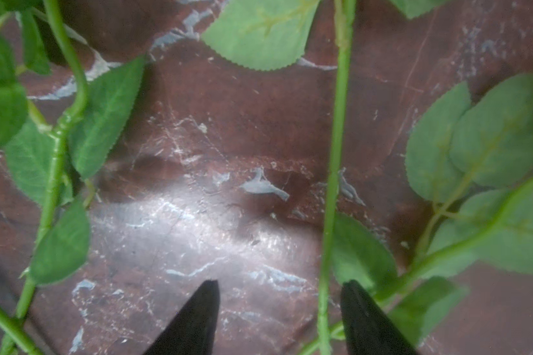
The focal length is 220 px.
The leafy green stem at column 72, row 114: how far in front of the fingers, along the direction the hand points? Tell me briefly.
32 millimetres more.
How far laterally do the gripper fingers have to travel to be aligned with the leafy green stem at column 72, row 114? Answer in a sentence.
It's 92 millimetres to the left.
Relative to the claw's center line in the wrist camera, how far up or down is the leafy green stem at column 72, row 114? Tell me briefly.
About 64 millimetres up.
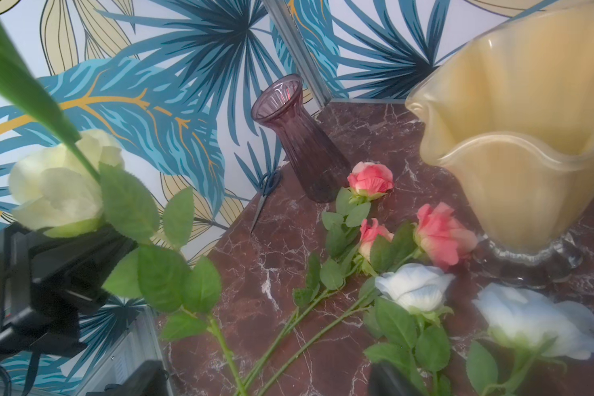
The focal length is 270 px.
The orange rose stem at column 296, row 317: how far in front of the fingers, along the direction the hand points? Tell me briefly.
263 millimetres more.
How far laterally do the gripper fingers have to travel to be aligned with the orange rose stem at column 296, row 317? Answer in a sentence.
It's 49 millimetres to the right.
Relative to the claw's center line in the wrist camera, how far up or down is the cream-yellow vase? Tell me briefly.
About 66 millimetres up.
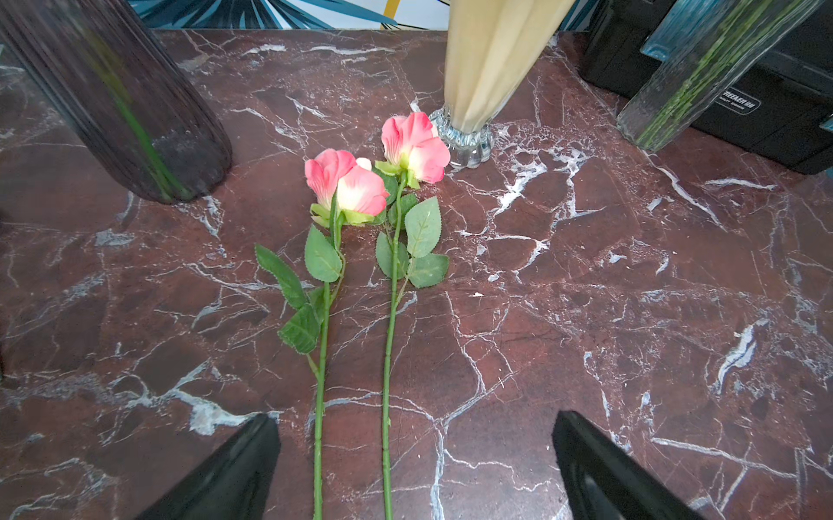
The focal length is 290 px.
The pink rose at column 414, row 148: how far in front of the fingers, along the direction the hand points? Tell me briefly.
260 millimetres more.
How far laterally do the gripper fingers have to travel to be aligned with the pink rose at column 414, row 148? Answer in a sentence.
It's 1 millimetre to the left.
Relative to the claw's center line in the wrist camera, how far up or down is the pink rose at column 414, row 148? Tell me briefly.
About 46 millimetres up.
